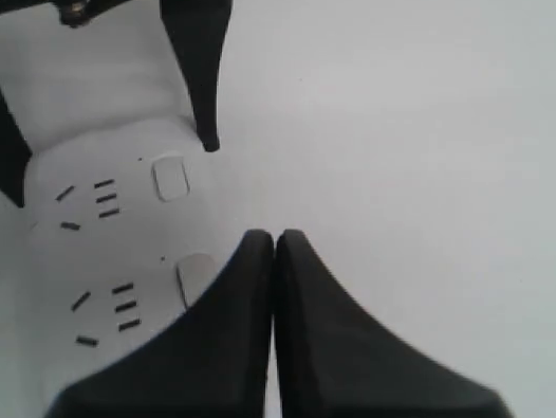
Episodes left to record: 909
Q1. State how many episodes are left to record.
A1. 909 episodes

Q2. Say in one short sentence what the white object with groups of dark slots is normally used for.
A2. It is used to supply electricity to several plugged-in devices.

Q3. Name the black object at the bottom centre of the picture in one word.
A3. Gripper

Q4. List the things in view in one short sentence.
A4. A white power strip on a white surface, a black gripper and some other black parts at the top left are in view.

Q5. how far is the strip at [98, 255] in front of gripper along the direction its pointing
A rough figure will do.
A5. 64 millimeters.

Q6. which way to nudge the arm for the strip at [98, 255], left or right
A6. Left.

